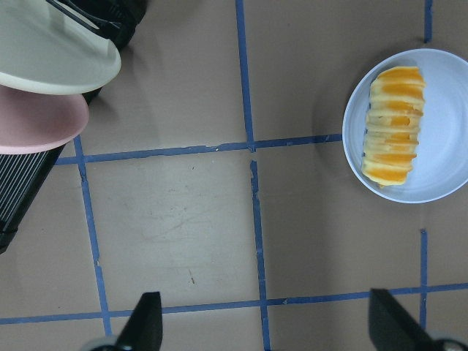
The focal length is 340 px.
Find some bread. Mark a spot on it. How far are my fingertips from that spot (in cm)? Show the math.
Where the fingertips would meet: at (262, 298), depth ≈ 16.0 cm
Bread: at (393, 116), depth ≈ 42.1 cm
Forward = object depth - fingertip depth = 42.1 - 16.0 = 26.1 cm
Right of the fingertips ≈ 18.4 cm
Down from the fingertips ≈ -13.2 cm
Straight-line distance = √(forward² + right² + down²) = √(26.1² + 18.4² + (-13.2)²) = 34.6 cm
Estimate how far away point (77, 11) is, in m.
0.40
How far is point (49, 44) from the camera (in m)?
0.39
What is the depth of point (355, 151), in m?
0.46
